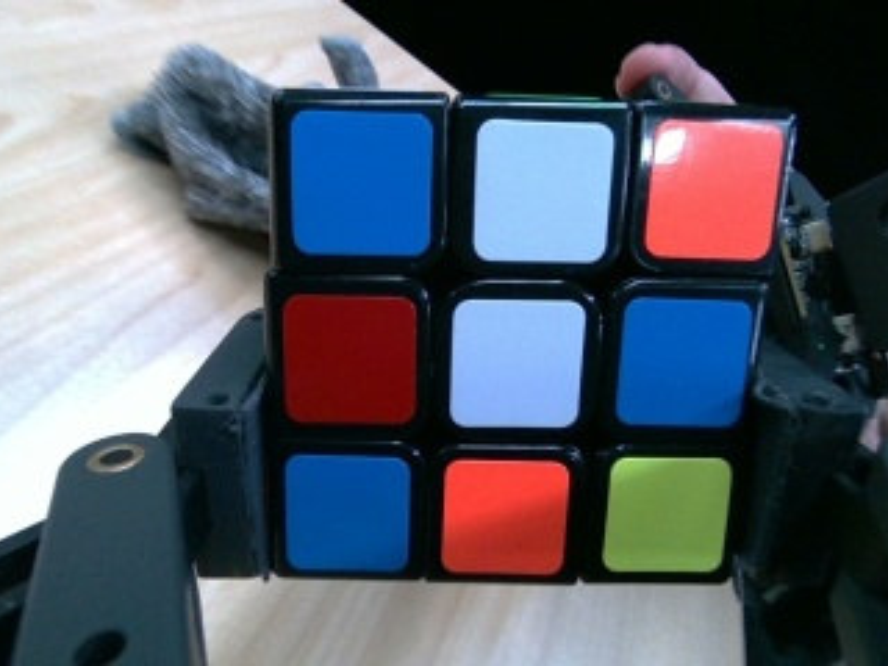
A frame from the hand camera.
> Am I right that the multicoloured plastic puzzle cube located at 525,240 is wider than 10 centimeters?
No.
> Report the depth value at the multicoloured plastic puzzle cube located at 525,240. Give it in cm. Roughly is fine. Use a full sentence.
From the viewpoint of this photo, the multicoloured plastic puzzle cube located at 525,240 is 7 centimeters away.
